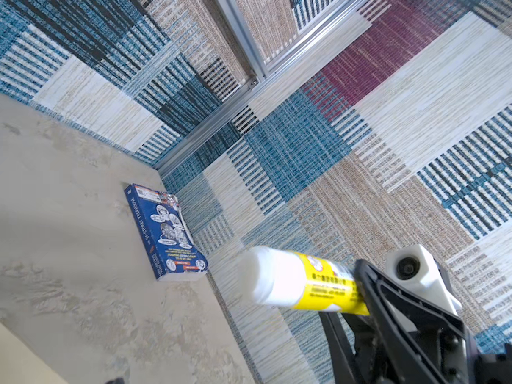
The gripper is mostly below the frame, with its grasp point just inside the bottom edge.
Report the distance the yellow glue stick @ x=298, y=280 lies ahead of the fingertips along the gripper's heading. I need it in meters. 0.034
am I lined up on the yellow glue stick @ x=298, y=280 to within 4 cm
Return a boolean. True
